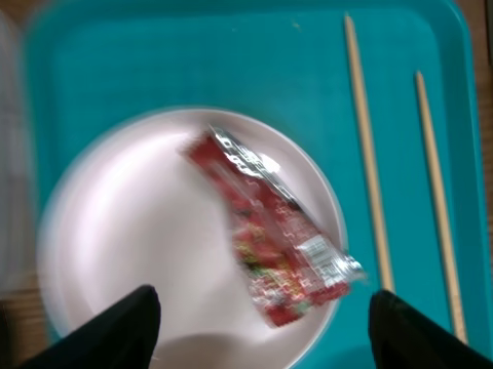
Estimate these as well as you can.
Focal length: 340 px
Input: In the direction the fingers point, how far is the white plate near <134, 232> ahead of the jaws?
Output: 11.5 cm forward.
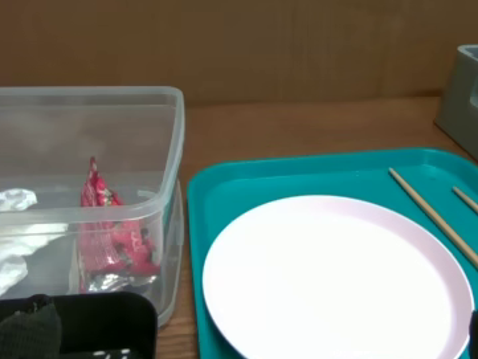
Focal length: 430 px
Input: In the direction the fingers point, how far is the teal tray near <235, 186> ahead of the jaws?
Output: 30.6 cm forward.
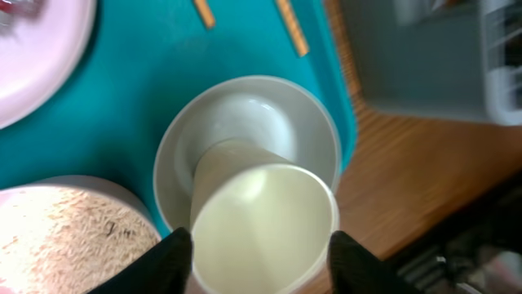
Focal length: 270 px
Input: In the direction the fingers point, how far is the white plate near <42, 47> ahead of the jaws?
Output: 8.6 cm forward.
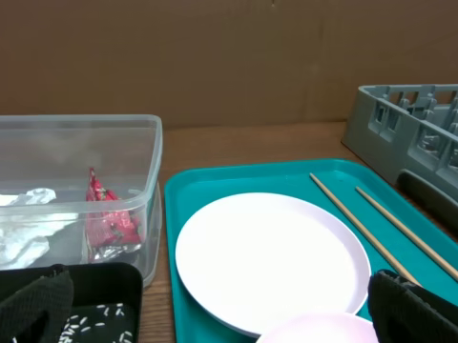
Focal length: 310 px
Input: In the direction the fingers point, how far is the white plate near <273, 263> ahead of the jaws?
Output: 16.8 cm forward.
